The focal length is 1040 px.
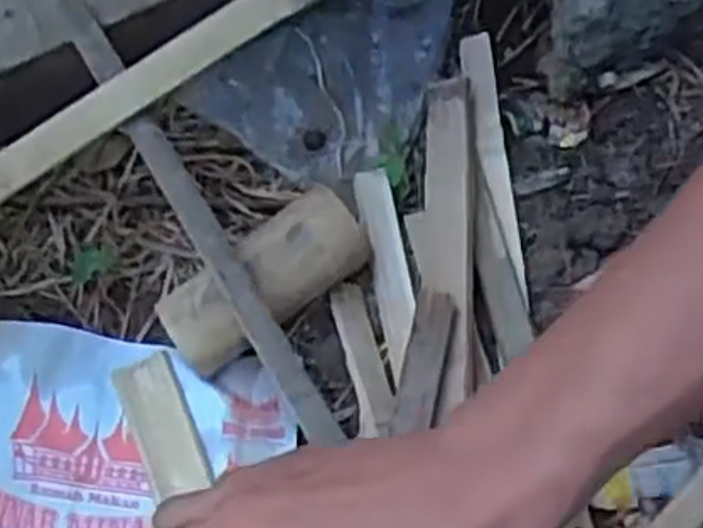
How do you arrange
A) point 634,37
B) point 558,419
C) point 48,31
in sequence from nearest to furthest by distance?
point 558,419 < point 48,31 < point 634,37

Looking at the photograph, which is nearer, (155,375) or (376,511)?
(376,511)

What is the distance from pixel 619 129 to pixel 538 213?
0.220ft

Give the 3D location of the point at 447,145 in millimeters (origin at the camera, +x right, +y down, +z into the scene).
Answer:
(47, -57, 527)

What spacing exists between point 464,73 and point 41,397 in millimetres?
280

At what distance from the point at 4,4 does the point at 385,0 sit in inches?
7.82

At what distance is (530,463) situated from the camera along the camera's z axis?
30.9 cm

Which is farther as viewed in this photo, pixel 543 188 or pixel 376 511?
pixel 543 188

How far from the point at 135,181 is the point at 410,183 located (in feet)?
0.470

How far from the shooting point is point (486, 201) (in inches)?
20.90

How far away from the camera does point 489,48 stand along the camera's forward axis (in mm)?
571

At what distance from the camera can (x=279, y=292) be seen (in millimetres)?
497

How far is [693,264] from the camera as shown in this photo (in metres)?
0.290

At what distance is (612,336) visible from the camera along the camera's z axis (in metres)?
0.298

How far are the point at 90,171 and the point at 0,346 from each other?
101 millimetres

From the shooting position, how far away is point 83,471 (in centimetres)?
49.3

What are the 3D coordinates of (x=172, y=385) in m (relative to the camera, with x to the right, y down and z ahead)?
(-0.090, 0.061, 0.514)

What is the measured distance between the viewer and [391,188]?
52.7 cm

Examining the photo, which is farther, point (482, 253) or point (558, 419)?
point (482, 253)

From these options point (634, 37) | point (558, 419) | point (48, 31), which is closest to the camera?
point (558, 419)

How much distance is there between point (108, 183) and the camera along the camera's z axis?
1.757ft

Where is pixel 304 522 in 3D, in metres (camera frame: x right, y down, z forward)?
(-0.016, 0.085, 0.335)

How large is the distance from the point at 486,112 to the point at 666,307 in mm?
274
